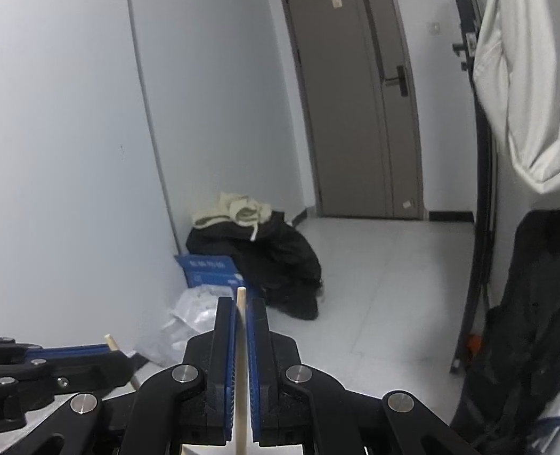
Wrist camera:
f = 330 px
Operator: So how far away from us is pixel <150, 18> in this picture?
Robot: 113.1 centimetres
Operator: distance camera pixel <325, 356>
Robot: 116.3 centimetres
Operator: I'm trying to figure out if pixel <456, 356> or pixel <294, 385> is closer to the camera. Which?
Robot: pixel <294, 385>
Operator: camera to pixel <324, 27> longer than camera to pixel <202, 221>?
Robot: yep
